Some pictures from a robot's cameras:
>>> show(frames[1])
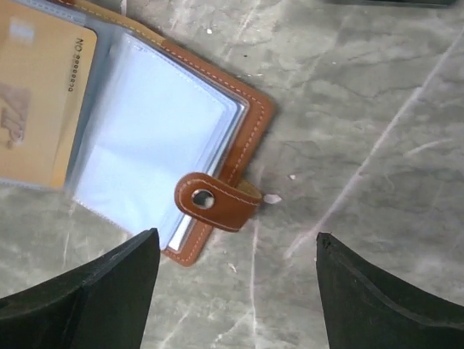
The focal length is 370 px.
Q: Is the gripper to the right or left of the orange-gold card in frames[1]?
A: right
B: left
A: A: right
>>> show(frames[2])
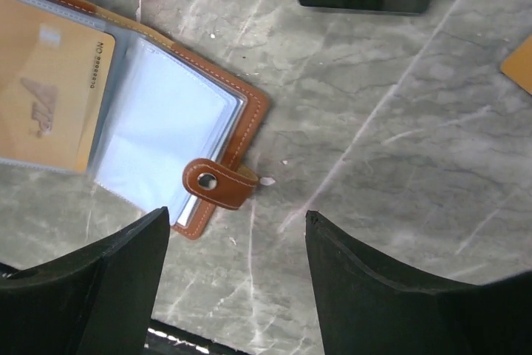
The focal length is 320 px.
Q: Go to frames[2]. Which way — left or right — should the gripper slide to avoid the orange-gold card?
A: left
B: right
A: B: right
